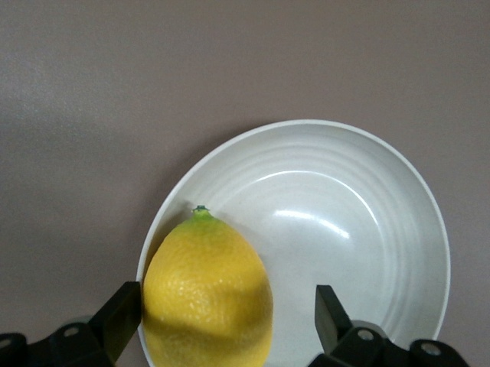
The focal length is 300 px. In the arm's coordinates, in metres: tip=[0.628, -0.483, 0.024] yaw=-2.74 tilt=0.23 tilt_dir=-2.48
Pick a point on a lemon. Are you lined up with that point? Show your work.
Lemon: pixel (208, 296)
Spot straight below the gripper: (228, 298)
Offset right in the picture ≈ -0.013 m
Offset up in the picture ≈ 0.014 m
Picture right, in the arm's axes = (cos(yaw), sin(yaw)) = (cos(-2.74), sin(-2.74)) = (-0.920, -0.391)
Picture up, in the arm's axes = (-sin(yaw), cos(yaw)) = (0.391, -0.920)
Move = offset right * picture right + offset up * picture up = -0.013 * (-0.920, -0.391) + 0.014 * (0.391, -0.920) = (0.017, -0.008) m
New position = tip + move = (0.628, -0.483) + (0.017, -0.008) = (0.645, -0.491) m
Length of the move = sqrt(0.017^2 + (-0.008)^2) = 0.019 m
Lined up (within 0.02 m)? 0.019 < 0.02, so yes
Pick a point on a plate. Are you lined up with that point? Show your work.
Plate: pixel (334, 209)
Spot straight below the gripper: (228, 298)
Offset right in the picture ≈ 0.072 m
Offset up in the picture ≈ 0.044 m
Picture right, in the arm's axes = (cos(yaw), sin(yaw)) = (cos(-2.74), sin(-2.74)) = (-0.920, -0.391)
Picture up, in the arm's axes = (-sin(yaw), cos(yaw)) = (0.391, -0.920)
Move = offset right * picture right + offset up * picture up = 0.072 * (-0.920, -0.391) + 0.044 * (0.391, -0.920) = (-0.049, -0.069) m
New position = tip + move = (0.628, -0.483) + (-0.049, -0.069) = (0.579, -0.552) m
Length of the move = sqrt((-0.049)^2 + (-0.069)^2) = 0.085 m
Lined up (within 0.02 m)? 0.085 >= 0.02, so no
